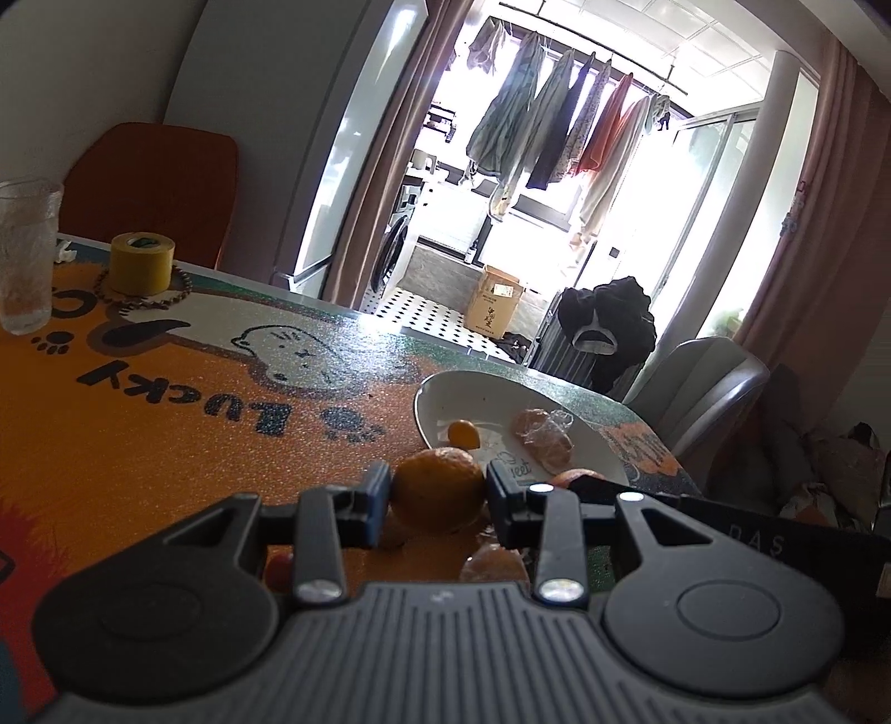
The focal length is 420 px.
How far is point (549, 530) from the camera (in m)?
0.08
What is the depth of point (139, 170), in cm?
68.4
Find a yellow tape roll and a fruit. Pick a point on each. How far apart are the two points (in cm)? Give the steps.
Yellow tape roll: pixel (140, 265), depth ≈ 33.8 cm
Fruit: pixel (437, 493), depth ≈ 12.9 cm
Difference across the image ≈ 34.4 cm
Depth difference = 33.8 - 12.9 = 20.9 cm
Straight-line distance = sqrt(difference across the image^2 + depth difference^2) = sqrt(34.4^2 + 20.9^2) = 40.3 cm
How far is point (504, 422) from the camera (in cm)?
40.1
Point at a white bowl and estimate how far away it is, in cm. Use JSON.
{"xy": [490, 400], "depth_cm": 40.5}
